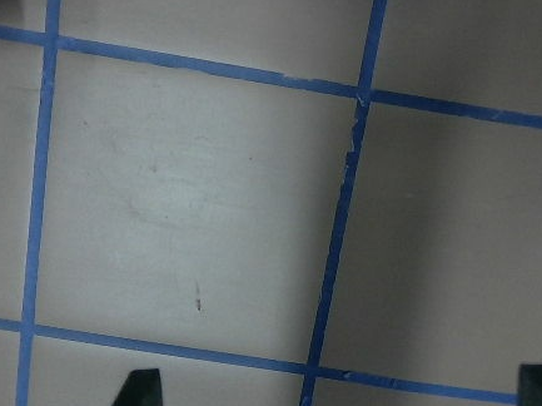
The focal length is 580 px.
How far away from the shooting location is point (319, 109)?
444 mm

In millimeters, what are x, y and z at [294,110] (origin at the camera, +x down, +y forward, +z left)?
(-71, 444, -18)

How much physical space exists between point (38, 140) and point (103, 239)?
0.305 feet

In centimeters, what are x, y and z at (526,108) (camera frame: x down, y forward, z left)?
(-7.3, 43.9, -19.7)

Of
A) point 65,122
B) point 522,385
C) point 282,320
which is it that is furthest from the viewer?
point 282,320

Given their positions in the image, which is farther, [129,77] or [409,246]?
[409,246]

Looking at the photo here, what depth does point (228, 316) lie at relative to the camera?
1.617 ft

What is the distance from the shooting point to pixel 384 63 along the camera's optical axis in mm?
432

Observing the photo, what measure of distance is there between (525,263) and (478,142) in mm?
111

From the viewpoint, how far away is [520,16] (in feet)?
1.38

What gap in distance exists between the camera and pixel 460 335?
1.613 ft

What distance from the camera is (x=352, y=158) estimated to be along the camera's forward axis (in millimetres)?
453

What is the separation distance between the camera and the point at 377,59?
0.43 m

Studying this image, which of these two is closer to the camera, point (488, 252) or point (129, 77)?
point (129, 77)

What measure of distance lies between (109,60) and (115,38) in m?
0.02

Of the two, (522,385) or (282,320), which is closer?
(522,385)

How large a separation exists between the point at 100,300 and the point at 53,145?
133 mm

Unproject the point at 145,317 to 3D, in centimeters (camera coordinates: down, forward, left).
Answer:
(9.5, 49.5, 10.4)

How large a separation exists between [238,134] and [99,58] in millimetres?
119

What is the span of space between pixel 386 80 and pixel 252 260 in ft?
0.59

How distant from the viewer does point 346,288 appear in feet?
1.58

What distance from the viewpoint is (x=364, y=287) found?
0.48 meters

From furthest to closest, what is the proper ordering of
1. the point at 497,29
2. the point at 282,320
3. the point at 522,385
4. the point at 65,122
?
1. the point at 282,320
2. the point at 65,122
3. the point at 497,29
4. the point at 522,385
